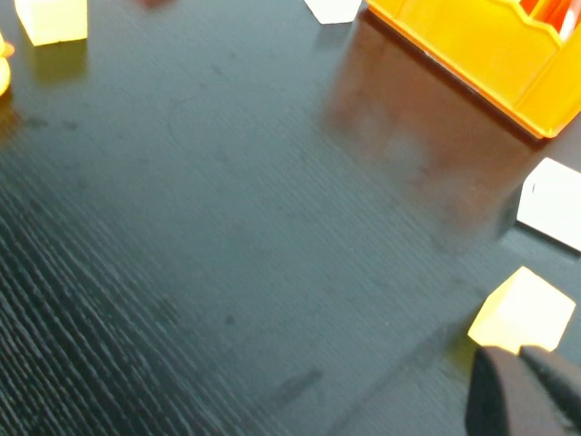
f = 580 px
The depth of the point at (279, 342) is 30.3 centimeters.
Comparing how far the point at (89, 391) and the point at (27, 57) are from the camera, the farther is the point at (27, 57).
Between the point at (212, 276) and the point at (543, 197), the object deeper in the scene is the point at (543, 197).
A string stretched from the point at (27, 57) to the point at (279, 342) would measure 24.4 centimeters.
Of the two, the point at (18, 69) and the point at (179, 300), the one nearest the camera is the point at (179, 300).
